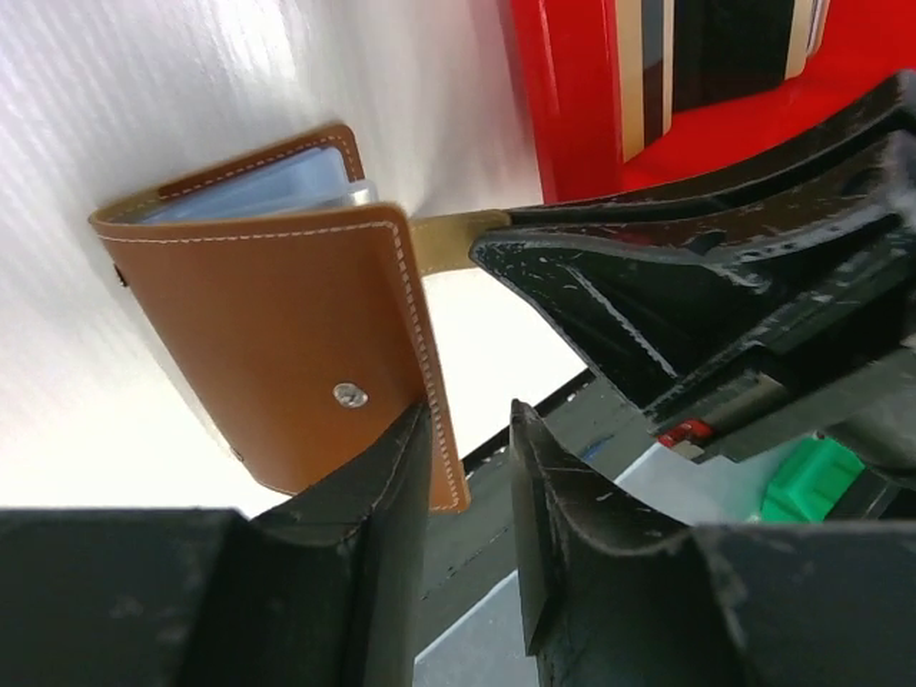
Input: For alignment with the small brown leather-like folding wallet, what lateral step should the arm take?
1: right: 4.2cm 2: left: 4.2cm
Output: 2
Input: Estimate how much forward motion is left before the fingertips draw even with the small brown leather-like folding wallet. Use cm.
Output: 0.8cm.
